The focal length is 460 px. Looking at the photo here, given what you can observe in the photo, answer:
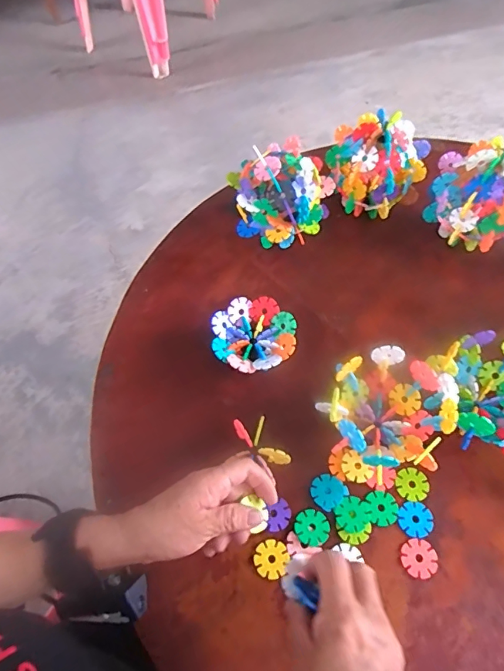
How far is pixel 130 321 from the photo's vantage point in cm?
53.6

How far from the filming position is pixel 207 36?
1700mm

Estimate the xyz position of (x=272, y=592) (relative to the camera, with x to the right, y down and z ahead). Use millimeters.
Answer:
(18, 225, 398)

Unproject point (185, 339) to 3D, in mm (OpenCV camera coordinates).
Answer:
(-76, 5, 525)

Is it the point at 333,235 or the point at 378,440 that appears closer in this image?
the point at 378,440

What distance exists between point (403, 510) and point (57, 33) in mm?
2058

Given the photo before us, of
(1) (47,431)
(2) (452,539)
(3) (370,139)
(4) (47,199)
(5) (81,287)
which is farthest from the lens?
(4) (47,199)

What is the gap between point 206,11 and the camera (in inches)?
68.48

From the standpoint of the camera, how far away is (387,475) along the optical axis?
1.472 feet

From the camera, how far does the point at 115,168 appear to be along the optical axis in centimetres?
141.2

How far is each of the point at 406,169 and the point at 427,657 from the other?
495 mm

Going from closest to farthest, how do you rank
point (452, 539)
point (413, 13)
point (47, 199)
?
point (452, 539)
point (47, 199)
point (413, 13)

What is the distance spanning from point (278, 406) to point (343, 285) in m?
0.18

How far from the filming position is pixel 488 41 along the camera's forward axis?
1.65 metres

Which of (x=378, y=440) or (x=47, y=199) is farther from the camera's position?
(x=47, y=199)

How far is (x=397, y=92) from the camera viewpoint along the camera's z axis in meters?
1.57

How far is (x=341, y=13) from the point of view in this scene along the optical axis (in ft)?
5.69

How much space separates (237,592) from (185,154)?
1.33 metres

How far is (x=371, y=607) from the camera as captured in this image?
29.4 centimetres

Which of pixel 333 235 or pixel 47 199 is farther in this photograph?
pixel 47 199

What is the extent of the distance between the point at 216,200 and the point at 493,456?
466mm

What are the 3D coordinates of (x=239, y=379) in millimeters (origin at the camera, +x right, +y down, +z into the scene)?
(-13, 48, 497)

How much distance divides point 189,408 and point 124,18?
186.9 cm
